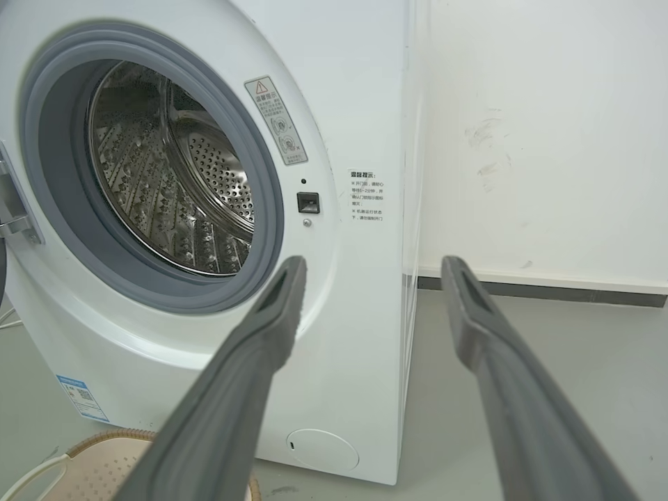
From the camera, how far is the point at x=59, y=122?
17.3 inches

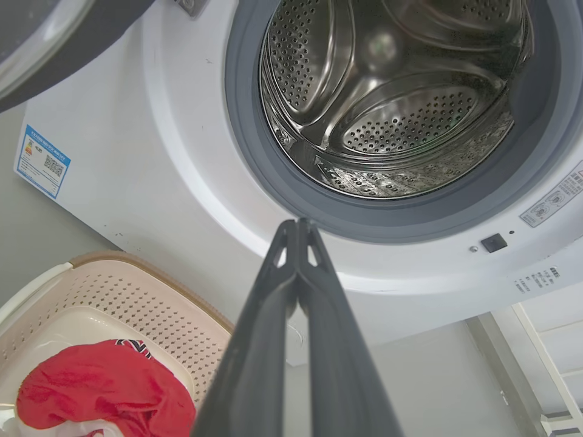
From the camera, how far is the point at x=463, y=114?
24.8 inches

